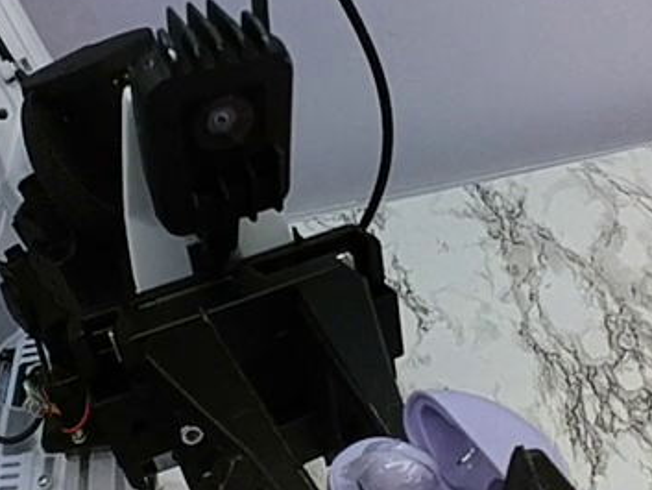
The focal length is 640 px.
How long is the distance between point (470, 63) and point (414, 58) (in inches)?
2.60

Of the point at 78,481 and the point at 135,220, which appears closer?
the point at 135,220

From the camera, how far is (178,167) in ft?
0.471

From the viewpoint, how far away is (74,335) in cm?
17.4

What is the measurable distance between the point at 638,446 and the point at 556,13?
46.8 cm

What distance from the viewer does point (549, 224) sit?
0.608m

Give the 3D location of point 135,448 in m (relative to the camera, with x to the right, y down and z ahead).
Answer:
(-0.059, 0.063, 0.185)

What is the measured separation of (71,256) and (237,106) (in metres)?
0.179

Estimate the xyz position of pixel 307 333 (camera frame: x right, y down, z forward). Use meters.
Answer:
(-0.005, 0.024, 0.175)

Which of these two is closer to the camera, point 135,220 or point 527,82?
point 135,220

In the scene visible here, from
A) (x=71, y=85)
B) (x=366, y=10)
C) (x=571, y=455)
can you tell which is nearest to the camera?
(x=71, y=85)

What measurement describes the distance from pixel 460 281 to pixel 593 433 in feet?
0.622

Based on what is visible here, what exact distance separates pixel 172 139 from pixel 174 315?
0.174 ft

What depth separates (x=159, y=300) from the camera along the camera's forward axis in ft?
0.581

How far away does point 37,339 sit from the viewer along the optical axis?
1.465ft

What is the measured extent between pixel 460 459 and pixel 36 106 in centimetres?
19.1

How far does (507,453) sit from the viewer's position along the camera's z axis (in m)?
0.111

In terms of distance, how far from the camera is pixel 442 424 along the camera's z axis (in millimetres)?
124

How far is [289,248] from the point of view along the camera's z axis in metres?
0.197

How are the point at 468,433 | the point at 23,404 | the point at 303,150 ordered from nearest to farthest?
the point at 468,433 → the point at 23,404 → the point at 303,150

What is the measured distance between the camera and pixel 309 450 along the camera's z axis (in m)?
0.193

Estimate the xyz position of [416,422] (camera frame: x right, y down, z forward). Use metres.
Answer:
(0.018, 0.037, 0.127)

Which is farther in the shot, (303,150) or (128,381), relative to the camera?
(303,150)
